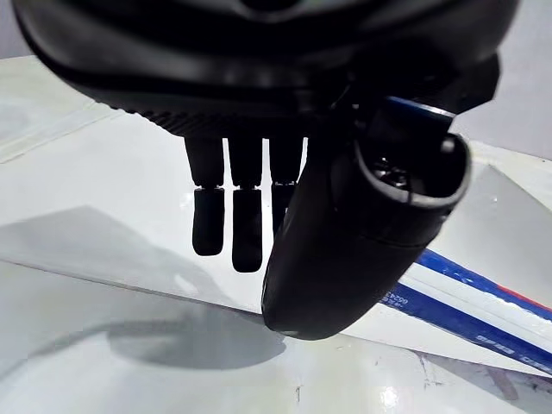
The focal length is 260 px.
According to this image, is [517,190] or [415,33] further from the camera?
[517,190]

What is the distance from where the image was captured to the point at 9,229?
130mm

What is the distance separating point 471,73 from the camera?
4.7cm

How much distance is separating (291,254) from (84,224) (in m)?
0.145

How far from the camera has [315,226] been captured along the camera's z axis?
63mm

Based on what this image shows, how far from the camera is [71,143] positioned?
218 mm

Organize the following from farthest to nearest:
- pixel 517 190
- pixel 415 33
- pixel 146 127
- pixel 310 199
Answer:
pixel 517 190 > pixel 146 127 > pixel 310 199 > pixel 415 33

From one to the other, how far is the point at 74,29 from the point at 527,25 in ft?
1.834

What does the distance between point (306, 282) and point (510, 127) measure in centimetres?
55.2

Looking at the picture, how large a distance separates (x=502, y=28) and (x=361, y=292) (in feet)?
0.208

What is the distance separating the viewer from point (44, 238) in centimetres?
13.5

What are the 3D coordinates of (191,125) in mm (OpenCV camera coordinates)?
(-27, -26, 73)

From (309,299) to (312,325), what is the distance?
14 millimetres

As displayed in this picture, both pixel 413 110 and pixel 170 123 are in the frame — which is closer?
pixel 413 110

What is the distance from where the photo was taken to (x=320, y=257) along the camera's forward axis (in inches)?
2.65

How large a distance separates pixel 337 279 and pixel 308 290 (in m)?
0.011

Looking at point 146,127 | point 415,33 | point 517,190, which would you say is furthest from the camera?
point 517,190

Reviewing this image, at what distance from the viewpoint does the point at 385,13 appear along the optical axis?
40 millimetres

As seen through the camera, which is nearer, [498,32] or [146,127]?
[498,32]

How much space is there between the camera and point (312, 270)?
0.071m

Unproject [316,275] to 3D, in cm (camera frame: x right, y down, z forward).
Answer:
(0.8, 1.6, 7.1)

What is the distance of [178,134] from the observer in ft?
0.270

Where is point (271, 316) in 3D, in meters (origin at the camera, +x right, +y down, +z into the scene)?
(-0.005, 0.035, 0.092)
